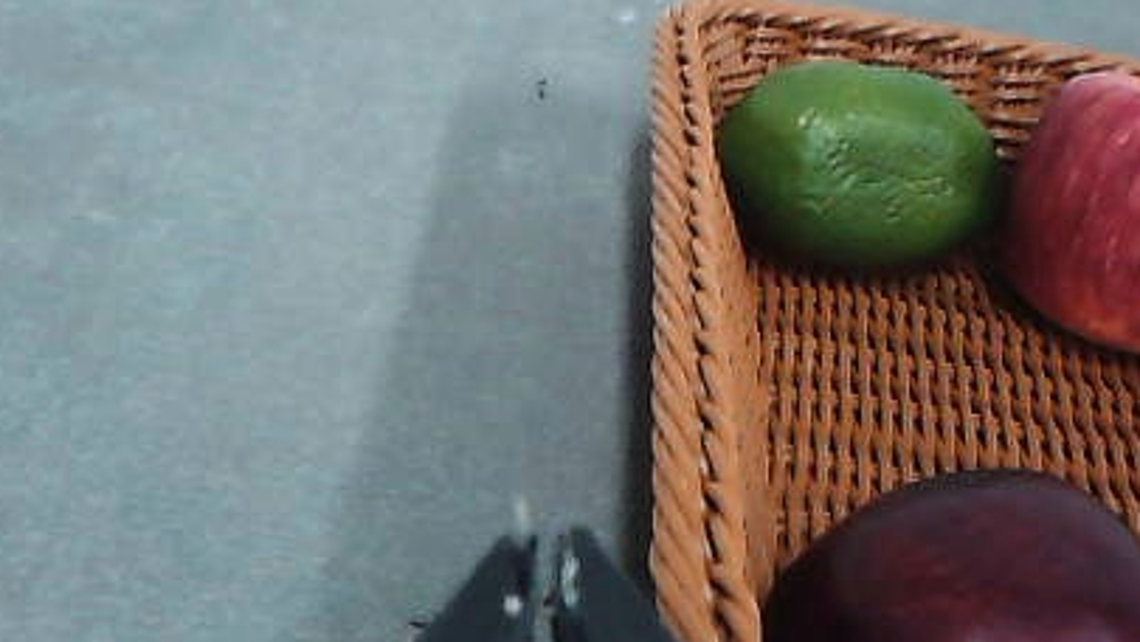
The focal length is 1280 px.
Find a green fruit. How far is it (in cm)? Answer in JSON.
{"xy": [854, 164], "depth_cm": 34.0}
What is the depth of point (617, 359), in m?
0.342
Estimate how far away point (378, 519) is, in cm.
28.2
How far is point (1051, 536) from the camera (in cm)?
20.5
